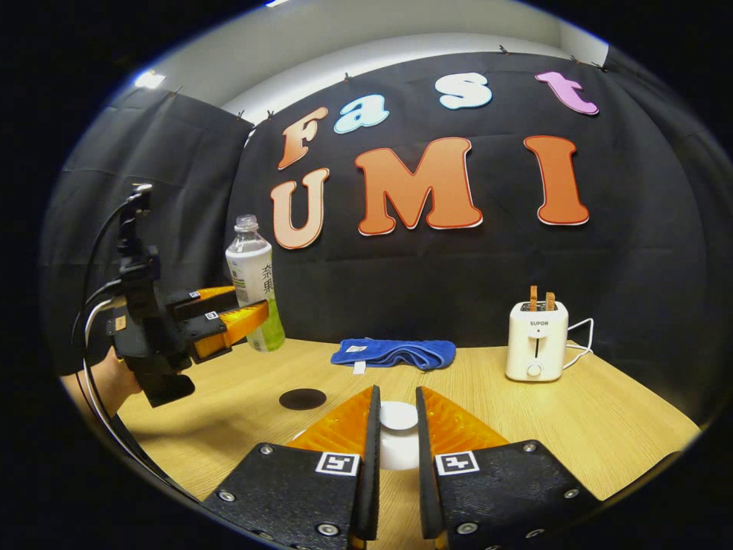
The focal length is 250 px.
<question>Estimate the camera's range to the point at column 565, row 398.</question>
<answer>24 cm</answer>
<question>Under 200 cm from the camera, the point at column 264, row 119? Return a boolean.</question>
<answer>true</answer>
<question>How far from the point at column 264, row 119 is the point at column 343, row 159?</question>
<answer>94 cm</answer>
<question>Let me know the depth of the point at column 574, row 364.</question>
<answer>34 cm</answer>
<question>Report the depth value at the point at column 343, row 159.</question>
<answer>75 cm</answer>
